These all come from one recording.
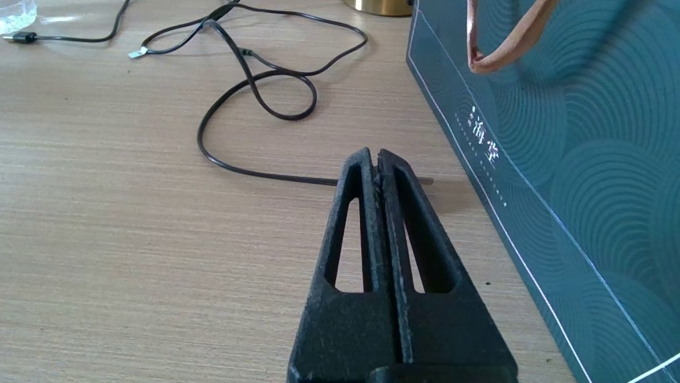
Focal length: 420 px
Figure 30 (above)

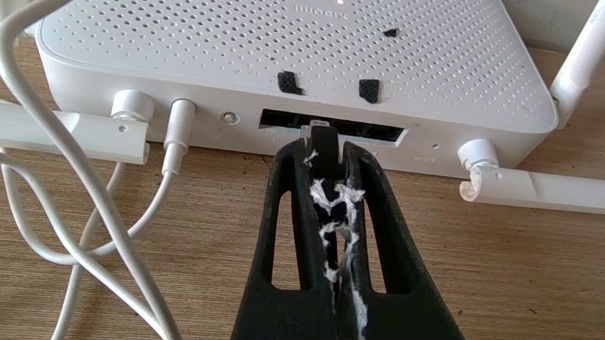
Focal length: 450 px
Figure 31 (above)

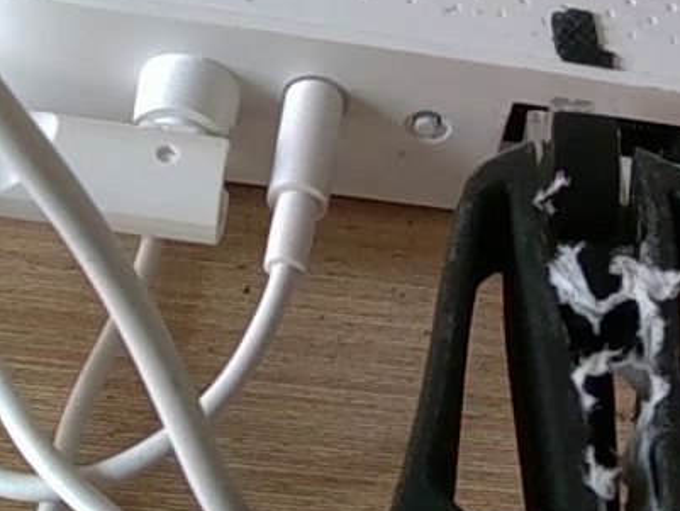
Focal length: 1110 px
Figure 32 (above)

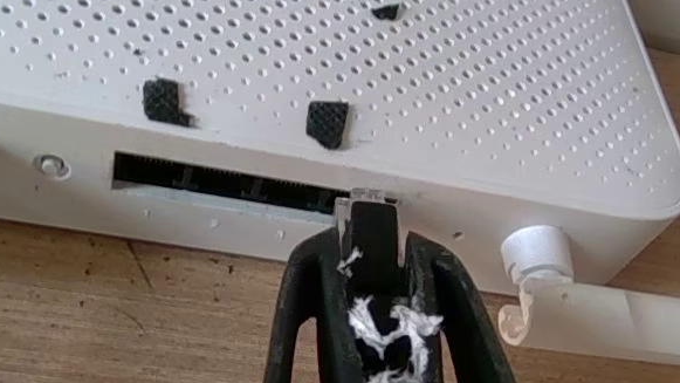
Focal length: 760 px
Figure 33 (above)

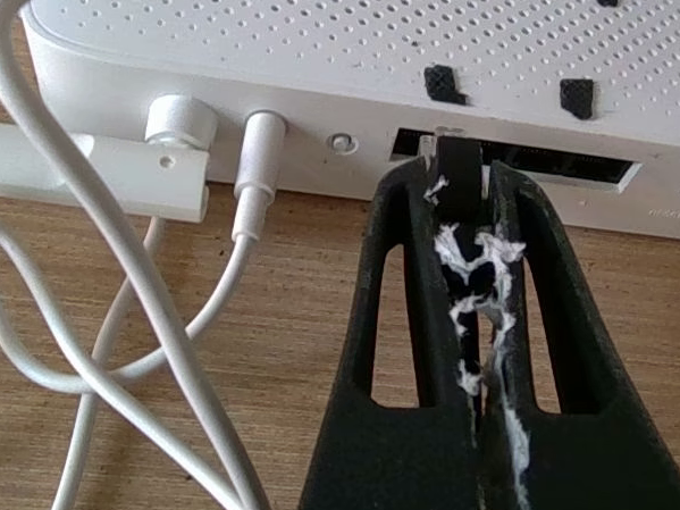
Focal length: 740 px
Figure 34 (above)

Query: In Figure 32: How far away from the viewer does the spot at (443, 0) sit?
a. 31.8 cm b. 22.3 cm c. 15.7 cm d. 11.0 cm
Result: c
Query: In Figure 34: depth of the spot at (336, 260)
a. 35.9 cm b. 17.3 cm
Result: b
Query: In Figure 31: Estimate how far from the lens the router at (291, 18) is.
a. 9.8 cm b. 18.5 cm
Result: b
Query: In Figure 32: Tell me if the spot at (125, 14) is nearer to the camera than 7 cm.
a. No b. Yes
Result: a
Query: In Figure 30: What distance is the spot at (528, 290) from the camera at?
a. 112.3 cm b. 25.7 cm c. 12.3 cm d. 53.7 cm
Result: b
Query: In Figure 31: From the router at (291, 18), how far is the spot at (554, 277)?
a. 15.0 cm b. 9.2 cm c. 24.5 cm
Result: a
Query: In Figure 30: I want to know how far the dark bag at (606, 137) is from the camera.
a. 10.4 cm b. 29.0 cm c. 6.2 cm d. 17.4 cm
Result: d
